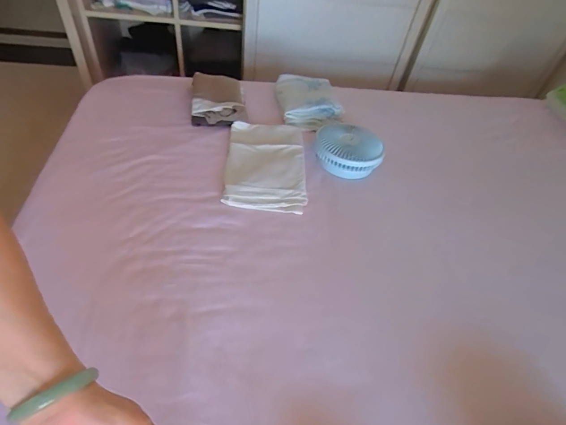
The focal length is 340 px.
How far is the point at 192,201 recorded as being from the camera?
2.422 feet

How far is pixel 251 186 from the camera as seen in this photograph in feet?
2.46

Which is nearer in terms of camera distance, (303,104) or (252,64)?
(303,104)

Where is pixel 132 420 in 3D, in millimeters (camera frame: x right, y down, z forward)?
(-133, 183, 297)

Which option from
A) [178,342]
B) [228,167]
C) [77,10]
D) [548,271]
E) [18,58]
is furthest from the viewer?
[18,58]

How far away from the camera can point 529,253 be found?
4.763 feet

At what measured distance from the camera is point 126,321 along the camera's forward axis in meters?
0.55

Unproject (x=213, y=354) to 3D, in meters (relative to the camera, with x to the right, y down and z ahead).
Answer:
(-0.109, 0.225, 0.531)

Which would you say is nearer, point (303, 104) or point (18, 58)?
point (303, 104)

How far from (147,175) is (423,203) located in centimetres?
124.1

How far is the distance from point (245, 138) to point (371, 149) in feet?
1.10

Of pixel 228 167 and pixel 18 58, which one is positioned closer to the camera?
pixel 228 167

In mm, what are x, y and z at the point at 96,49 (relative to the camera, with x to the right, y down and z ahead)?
(-783, -687, 1415)

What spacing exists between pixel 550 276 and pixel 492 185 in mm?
496

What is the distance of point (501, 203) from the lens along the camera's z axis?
1.41 metres

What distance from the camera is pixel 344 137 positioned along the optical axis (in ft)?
2.92

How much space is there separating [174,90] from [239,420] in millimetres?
924

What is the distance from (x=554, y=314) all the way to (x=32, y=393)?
1862mm

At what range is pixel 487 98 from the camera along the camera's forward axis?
4.302 ft

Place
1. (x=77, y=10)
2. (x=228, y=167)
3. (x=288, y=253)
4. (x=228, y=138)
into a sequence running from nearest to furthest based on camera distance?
(x=288, y=253)
(x=228, y=167)
(x=228, y=138)
(x=77, y=10)

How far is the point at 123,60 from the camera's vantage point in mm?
1557

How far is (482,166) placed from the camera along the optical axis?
52.88 inches

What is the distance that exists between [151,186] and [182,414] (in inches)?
18.63
